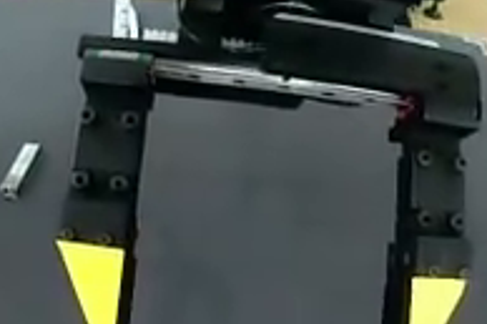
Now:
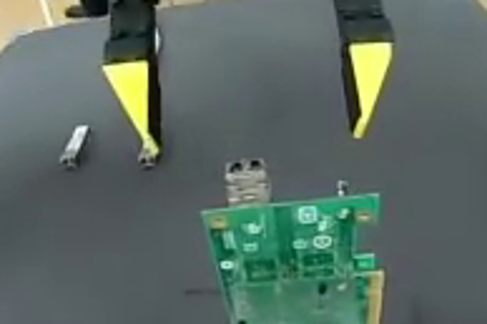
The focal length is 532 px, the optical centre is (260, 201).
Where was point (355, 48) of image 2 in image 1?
[423, 272]
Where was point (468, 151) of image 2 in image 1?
hidden
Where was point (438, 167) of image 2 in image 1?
hidden
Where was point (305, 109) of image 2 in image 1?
[294, 179]
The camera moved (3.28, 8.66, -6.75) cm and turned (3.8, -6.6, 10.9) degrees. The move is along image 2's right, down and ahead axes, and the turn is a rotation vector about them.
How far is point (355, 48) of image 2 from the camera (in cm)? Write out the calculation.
In image 1: (423, 272)
Lens distortion: too large to triangulate
Depth ≈ 22.0 cm
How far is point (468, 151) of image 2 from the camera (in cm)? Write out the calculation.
In image 1: hidden, so can't triangulate
Depth ≈ 41.7 cm
